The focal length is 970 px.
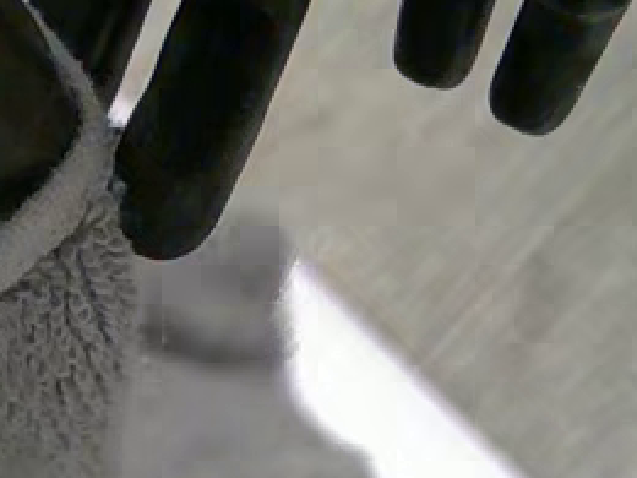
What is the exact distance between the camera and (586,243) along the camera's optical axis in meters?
0.691

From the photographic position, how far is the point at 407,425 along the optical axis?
643 millimetres

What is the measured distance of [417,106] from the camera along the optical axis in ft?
2.551

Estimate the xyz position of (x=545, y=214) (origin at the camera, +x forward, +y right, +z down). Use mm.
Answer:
(710, 154, -15)

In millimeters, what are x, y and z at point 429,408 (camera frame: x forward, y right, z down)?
(694, 77, 120)

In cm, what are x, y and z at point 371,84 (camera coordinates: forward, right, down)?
(80.2, 3.9, -12.1)

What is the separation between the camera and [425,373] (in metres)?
0.729

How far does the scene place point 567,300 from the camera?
2.263 ft

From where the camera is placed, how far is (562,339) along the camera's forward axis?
2.252 feet

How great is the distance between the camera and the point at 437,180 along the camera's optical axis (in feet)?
2.483

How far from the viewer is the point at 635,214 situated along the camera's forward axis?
679mm

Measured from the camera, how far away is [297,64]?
844 mm
